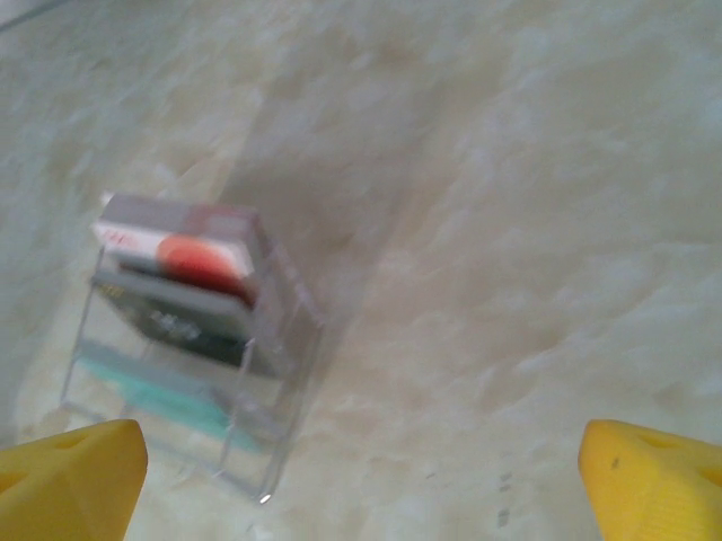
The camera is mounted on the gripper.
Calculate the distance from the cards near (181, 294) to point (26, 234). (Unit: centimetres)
24.6
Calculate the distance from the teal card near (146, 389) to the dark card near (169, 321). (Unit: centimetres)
3.2
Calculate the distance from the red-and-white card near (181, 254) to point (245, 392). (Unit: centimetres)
8.6
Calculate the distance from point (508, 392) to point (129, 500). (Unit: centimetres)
15.8
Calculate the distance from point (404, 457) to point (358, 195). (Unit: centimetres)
14.3
